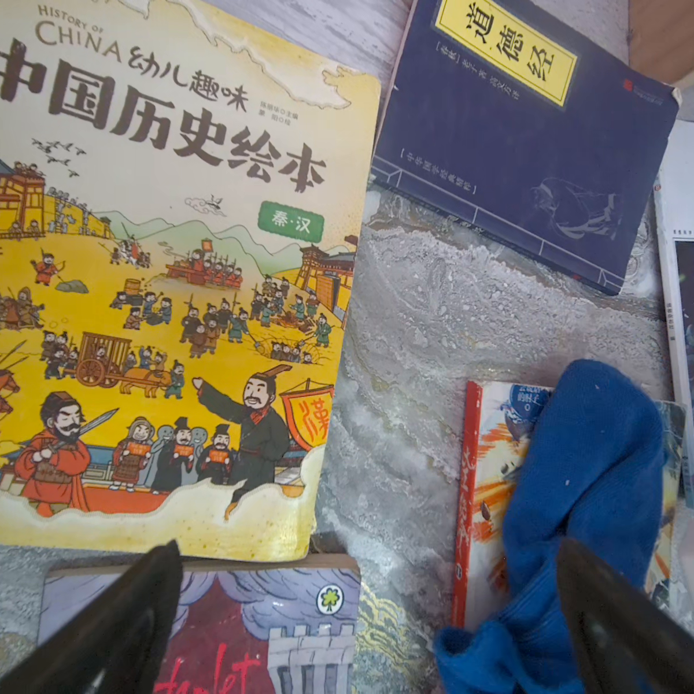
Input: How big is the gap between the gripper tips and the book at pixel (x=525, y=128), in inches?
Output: 9.3 in
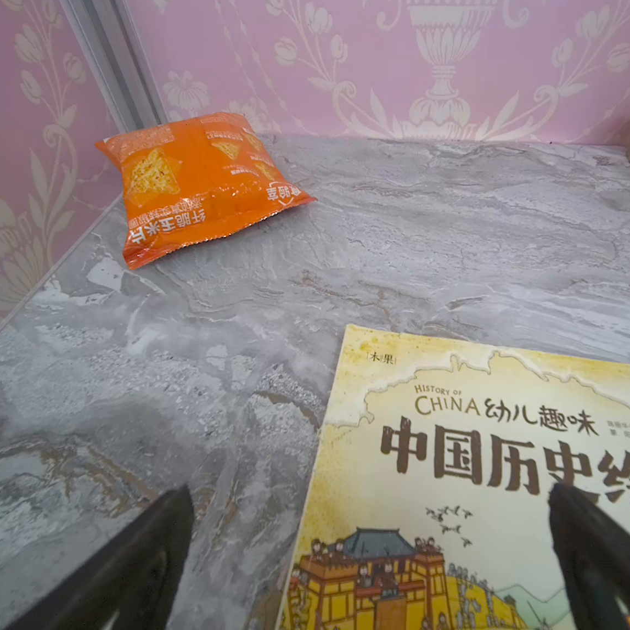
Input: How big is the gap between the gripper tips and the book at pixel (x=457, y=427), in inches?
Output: 3.5 in
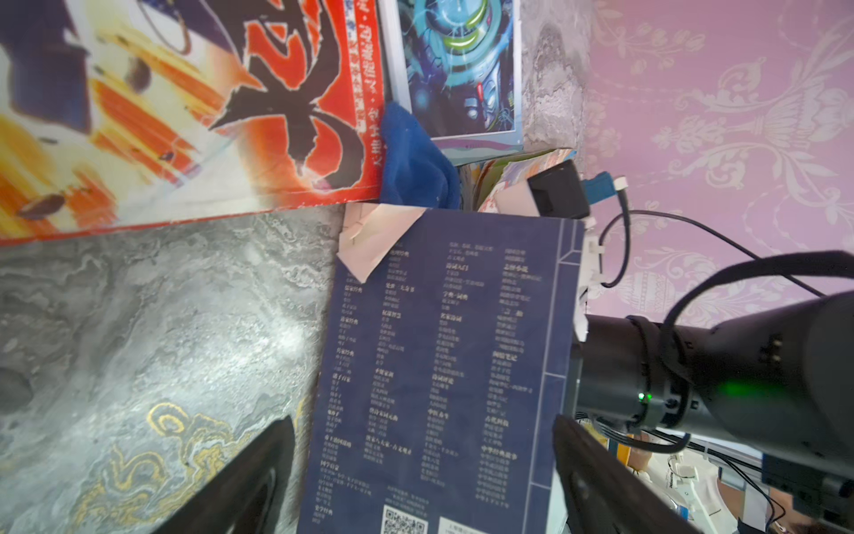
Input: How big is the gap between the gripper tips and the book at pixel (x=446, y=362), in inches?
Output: 2.3 in
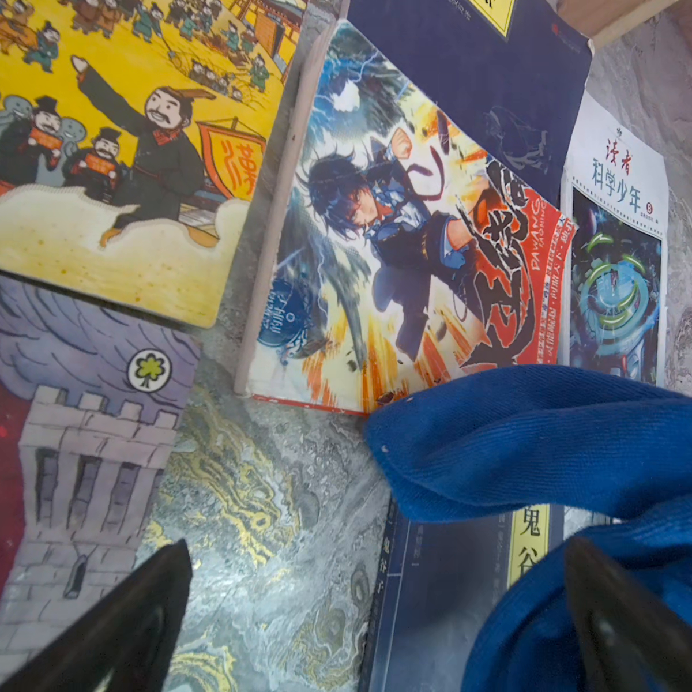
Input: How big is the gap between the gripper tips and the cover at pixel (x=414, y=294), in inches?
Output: 4.9 in
